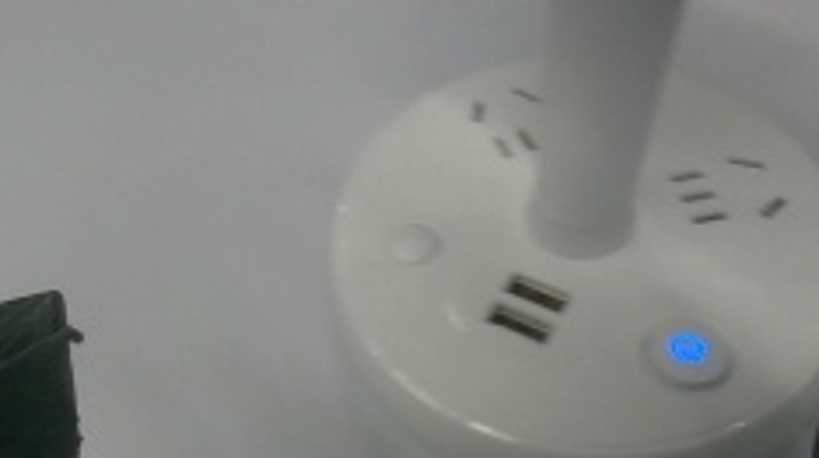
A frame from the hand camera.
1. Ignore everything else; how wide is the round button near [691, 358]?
15 mm
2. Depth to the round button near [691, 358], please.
151 mm
